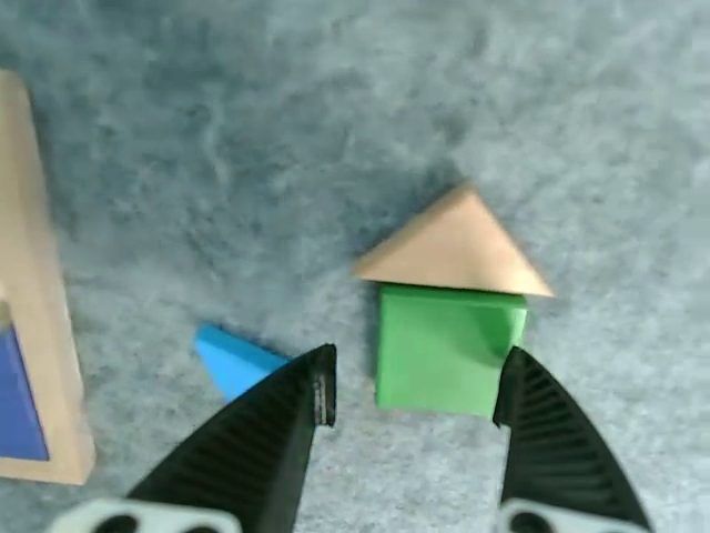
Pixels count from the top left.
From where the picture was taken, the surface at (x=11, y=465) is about 6.0 inches away.
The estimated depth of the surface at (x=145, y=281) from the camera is 5.1 inches.
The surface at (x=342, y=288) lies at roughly 5.1 inches from the camera.
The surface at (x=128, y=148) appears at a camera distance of 4.5 inches.
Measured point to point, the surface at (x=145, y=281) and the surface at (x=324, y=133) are 2.4 inches apart.
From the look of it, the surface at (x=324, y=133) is 4.4 inches from the camera.
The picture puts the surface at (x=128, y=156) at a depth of 4.5 inches.
